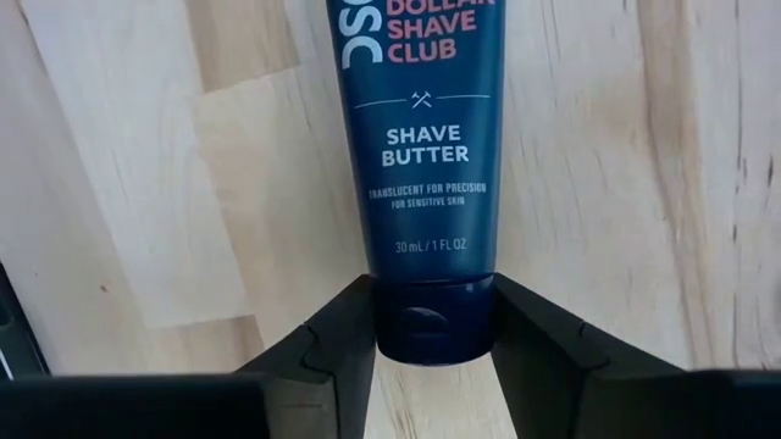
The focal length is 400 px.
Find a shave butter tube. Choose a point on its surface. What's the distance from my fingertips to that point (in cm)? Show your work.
Where the fingertips would meet: at (437, 287), depth: about 10.9 cm
Shave butter tube: at (419, 48), depth: about 8.1 cm
Ahead = object depth - fingertip depth = 8.1 - 10.9 = -2.8 cm
Right of the fingertips: about -0.6 cm
Down from the fingertips: about -5.4 cm
Total distance = sqrt(ahead^2 + right^2 + down^2) = sqrt((-2.8)^2 + (-0.6)^2 + (-5.4)^2) = 6.1 cm
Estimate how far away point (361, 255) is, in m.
0.114
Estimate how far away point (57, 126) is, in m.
0.122
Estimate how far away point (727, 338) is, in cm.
10.0
